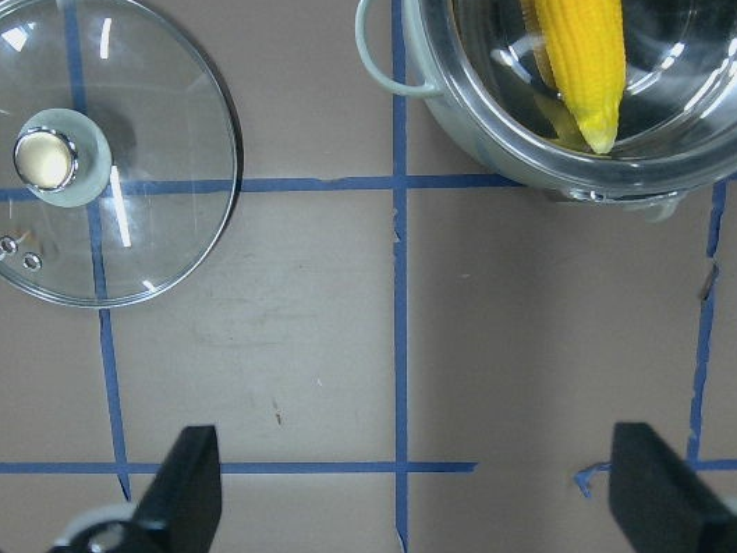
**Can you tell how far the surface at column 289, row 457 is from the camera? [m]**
0.542 m

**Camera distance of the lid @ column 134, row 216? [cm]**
50.4 cm

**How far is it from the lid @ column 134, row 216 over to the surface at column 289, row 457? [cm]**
23.2 cm

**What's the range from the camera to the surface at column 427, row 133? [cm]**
48.5 cm

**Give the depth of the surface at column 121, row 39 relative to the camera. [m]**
0.477 m

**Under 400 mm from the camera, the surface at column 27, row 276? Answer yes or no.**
No

